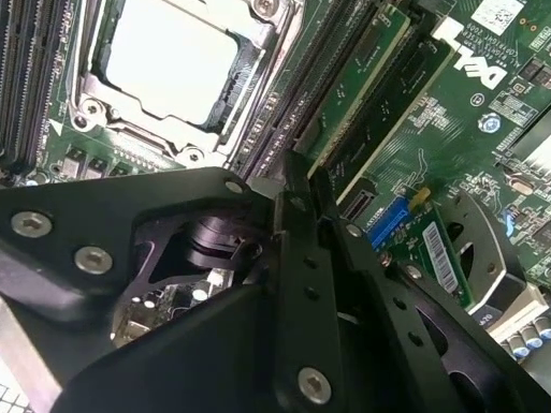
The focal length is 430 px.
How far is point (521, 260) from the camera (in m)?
0.204
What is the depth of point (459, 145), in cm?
17.4
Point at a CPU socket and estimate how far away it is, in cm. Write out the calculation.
Location: (193, 33)
Edge pixels: (91, 17), (276, 72)
Span in the image = √((276 - 91)² + (72 - 17)²) = 193 px
Physical span ≈ 7.2 cm
Distance from the camera = focal length · physical span / span in the image = 430 · 7.2 / 193 = 16.0 cm
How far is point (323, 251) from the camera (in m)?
0.104
